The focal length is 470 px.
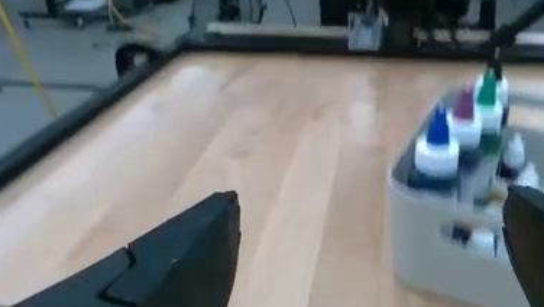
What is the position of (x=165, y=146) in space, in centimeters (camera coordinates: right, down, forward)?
(-11.4, -0.8, 52.6)

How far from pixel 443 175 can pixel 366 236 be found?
0.336 feet

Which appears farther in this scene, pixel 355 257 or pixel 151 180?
pixel 151 180

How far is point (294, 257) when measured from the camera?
1.193 feet

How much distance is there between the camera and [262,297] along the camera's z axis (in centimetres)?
33.3

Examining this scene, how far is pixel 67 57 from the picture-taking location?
3.574m

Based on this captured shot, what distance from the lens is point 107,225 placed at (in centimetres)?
41.5

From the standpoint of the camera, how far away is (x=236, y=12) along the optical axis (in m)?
3.309

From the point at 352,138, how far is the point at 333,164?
2.36 inches

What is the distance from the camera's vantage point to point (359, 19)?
33.14 inches

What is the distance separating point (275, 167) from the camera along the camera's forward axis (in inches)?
18.66

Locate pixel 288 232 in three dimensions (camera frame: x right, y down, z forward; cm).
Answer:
(1.5, 6.4, 38.9)

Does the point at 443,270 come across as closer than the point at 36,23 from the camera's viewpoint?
Yes

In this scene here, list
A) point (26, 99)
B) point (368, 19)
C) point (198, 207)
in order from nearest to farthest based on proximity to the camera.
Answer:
point (198, 207) → point (368, 19) → point (26, 99)

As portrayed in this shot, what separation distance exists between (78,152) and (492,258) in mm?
428

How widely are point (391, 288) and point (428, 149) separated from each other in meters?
0.103

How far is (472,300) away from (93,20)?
462.5 centimetres

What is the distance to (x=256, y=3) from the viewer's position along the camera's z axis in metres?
3.277

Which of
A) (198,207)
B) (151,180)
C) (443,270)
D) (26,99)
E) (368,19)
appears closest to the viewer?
(198,207)

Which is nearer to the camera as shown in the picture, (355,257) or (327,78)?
(355,257)

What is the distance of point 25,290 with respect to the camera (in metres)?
0.356

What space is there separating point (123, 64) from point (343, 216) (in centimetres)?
51.6

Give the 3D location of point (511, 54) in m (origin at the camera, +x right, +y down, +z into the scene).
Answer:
(0.377, -0.155, 0.690)
